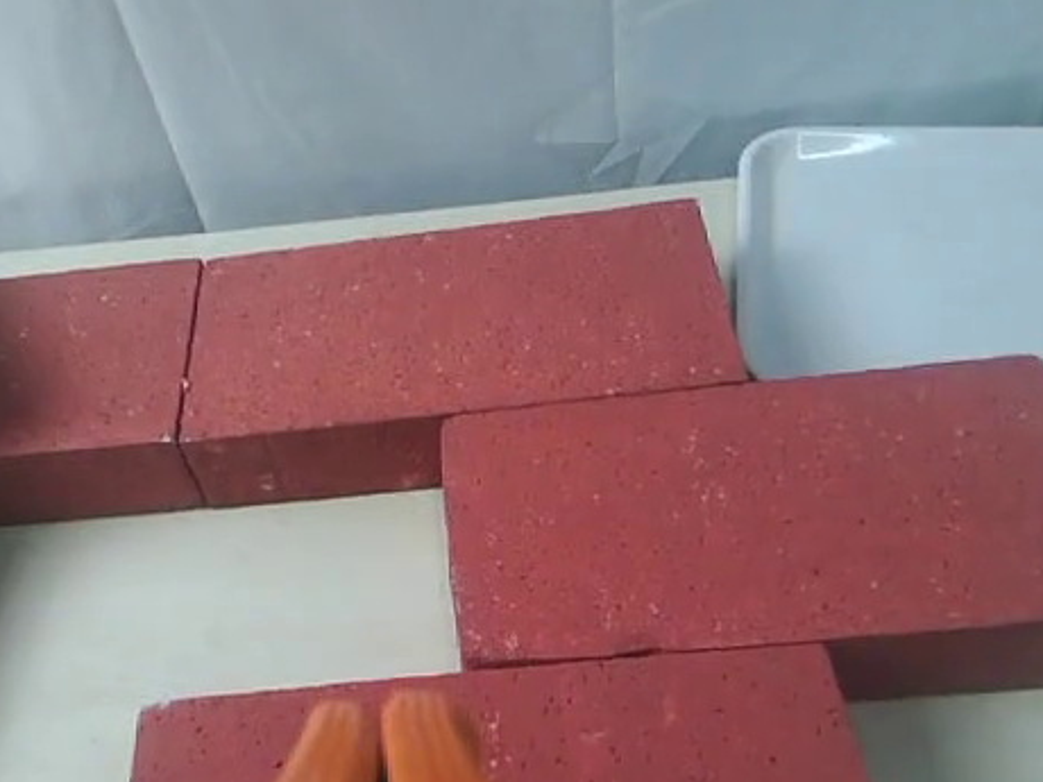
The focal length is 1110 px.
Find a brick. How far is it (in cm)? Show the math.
Pixel: (336, 352)
Edges: (191, 389), (729, 321)
Apparent span = √((729 − 191)² + (389 − 321)²) = 542 px
Real span ≈ 23.1 cm
Distance = focal length × real span / apparent span = 1110 × 23.1 / 542 = 47.3 cm
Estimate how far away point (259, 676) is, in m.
0.454
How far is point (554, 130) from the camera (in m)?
0.616
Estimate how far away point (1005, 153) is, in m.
0.572
